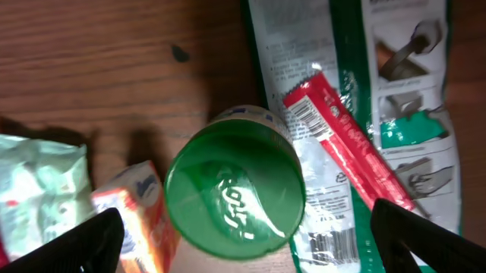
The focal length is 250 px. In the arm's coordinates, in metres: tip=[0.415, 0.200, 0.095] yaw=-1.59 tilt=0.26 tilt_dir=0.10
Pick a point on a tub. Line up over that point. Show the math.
Tub: at (236, 189)
Going straight down, the gripper lands at: (241, 208)
Gap right in the image ≈ -0.001 m
Gap up in the image ≈ 0.009 m
Image right, in the arm's axes = (cos(yaw), sin(yaw)) = (cos(-1.59), sin(-1.59)) = (-0.019, -1.000)
Image up, in the arm's axes = (-sin(yaw), cos(yaw)) = (1.000, -0.019)
Move = gap right · image right + gap up · image up = -0.001 · (-0.019, -1.000) + 0.009 · (1.000, -0.019) = (0.009, 0.001) m
New position = tip + move = (0.415, 0.200) + (0.009, 0.001) = (0.424, 0.201) m
Length of the move = √(0.009² + 0.001²) = 0.009 m
Already lined up (within 0.02 m)? 0.009 < 0.02, so yes
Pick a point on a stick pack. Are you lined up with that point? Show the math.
Stick pack: at (345, 144)
Going straight down, the gripper lands at: (241, 208)
Gap right in the image ≈ 0.070 m
Gap up in the image ≈ 0.016 m
Image right, in the arm's axes = (cos(yaw), sin(yaw)) = (cos(-1.59), sin(-1.59)) = (-0.019, -1.000)
Image up, in the arm's axes = (-sin(yaw), cos(yaw)) = (1.000, -0.019)
Move = gap right · image right + gap up · image up = 0.070 · (-0.019, -1.000) + 0.016 · (1.000, -0.019) = (0.015, -0.070) m
New position = tip + move = (0.415, 0.200) + (0.015, -0.070) = (0.430, 0.130) m
Length of the move = √(0.015² + (-0.070)²) = 0.072 m
Lined up (within 0.02 m)? 0.072 ≥ 0.02, so no
